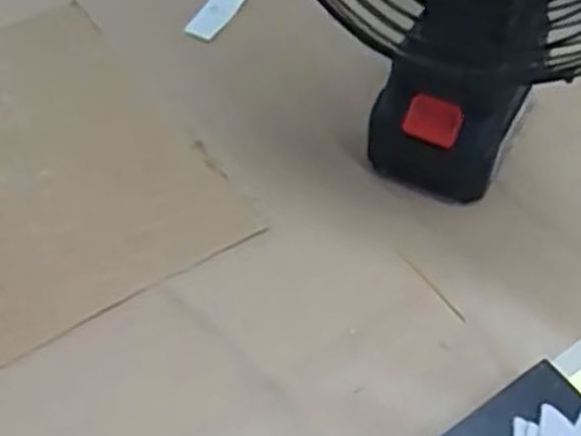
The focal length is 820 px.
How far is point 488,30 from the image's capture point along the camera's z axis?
397mm

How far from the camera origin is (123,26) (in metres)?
0.586

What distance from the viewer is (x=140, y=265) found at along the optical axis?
0.449 metres

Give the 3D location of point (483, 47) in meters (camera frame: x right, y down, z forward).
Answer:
(0.095, -0.083, 0.407)

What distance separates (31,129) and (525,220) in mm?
300

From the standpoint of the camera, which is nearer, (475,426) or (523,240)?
(475,426)

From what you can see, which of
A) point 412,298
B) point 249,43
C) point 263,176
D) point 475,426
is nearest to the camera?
point 475,426

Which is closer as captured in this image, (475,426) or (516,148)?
(475,426)

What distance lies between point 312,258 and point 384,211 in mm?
56

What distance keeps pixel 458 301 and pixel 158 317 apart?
0.526 feet

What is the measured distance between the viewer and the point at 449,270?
1.480 ft

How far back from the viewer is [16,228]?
46.1 centimetres

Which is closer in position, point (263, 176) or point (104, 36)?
point (263, 176)

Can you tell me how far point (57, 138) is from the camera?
0.502 meters

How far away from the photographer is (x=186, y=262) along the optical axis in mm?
452

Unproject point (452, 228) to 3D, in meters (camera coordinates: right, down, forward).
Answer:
(0.093, 0.006, 0.470)

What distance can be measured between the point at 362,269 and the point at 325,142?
0.320 ft

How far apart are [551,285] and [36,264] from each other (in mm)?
281

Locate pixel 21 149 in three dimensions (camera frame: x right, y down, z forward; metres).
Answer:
(-0.158, -0.040, 0.494)

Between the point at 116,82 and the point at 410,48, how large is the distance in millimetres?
198

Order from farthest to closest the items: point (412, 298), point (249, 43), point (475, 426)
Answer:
point (249, 43)
point (412, 298)
point (475, 426)

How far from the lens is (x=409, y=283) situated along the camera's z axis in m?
0.448

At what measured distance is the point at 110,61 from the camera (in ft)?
1.832
